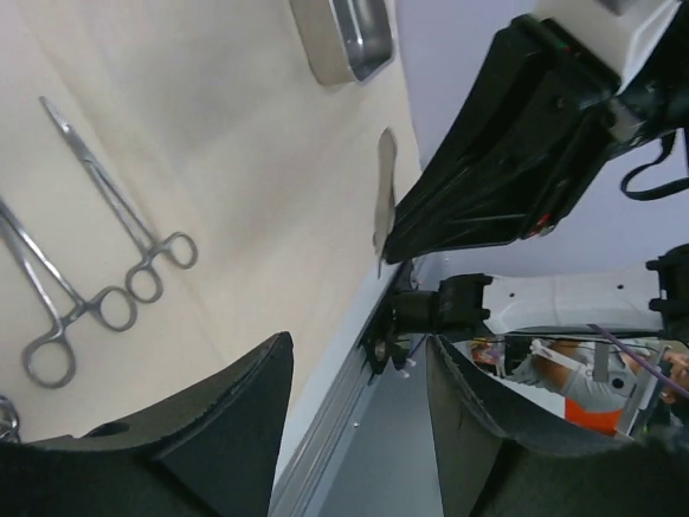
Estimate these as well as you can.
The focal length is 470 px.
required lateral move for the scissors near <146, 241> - Left.
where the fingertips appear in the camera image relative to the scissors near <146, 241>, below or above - Below.
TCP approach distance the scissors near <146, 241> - 12.7 cm.
